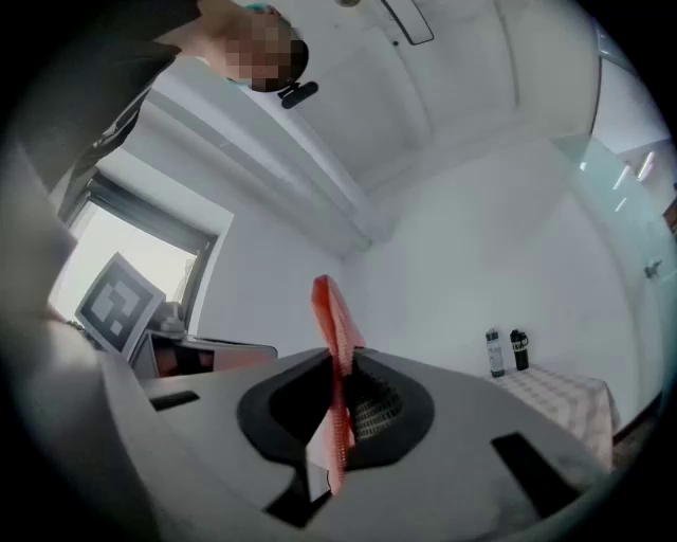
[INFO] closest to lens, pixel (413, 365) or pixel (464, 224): Pixel (413, 365)
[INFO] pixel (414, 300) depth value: 101.8 centimeters
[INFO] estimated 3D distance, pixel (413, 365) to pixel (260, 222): 100.1 centimeters
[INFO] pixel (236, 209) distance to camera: 75.8 centimeters
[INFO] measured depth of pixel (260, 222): 87.6 centimeters
